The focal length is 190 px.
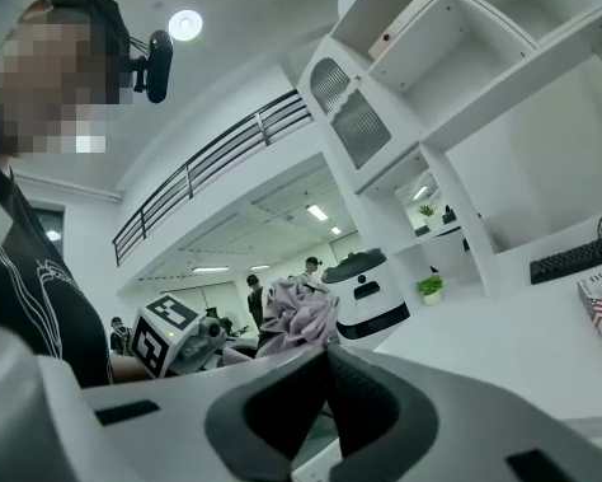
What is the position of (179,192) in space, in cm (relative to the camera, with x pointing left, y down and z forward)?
(215.1, -86.0, 314.4)

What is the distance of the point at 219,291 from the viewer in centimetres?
534.7

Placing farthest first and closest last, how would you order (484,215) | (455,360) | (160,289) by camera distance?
(160,289) > (484,215) > (455,360)

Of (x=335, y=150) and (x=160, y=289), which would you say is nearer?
(x=335, y=150)

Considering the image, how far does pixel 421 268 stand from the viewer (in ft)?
2.18

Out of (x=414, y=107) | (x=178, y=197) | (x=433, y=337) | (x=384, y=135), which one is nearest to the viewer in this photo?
(x=433, y=337)

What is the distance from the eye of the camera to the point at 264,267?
589.7 centimetres

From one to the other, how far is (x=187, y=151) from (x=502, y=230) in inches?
177.48

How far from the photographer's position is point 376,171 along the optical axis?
59.3cm

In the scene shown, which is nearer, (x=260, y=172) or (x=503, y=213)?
(x=503, y=213)

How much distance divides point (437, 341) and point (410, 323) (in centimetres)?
16.9

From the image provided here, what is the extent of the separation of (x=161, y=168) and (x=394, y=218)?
4456 mm

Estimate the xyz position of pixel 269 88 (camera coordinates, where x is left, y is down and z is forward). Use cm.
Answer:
(60.7, -266.1, 291.1)

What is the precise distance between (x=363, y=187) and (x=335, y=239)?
4763 millimetres

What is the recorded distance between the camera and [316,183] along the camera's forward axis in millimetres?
3415

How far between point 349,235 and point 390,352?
4973mm

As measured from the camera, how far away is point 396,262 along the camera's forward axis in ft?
2.05

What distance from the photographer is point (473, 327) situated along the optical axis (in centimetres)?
32.4

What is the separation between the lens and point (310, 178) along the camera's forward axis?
10.505 feet

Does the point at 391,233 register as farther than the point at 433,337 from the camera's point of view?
Yes

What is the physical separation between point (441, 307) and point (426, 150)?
499 millimetres

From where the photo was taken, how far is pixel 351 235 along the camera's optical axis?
17.203 feet

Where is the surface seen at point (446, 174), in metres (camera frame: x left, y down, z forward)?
(-0.425, -0.205, 0.461)
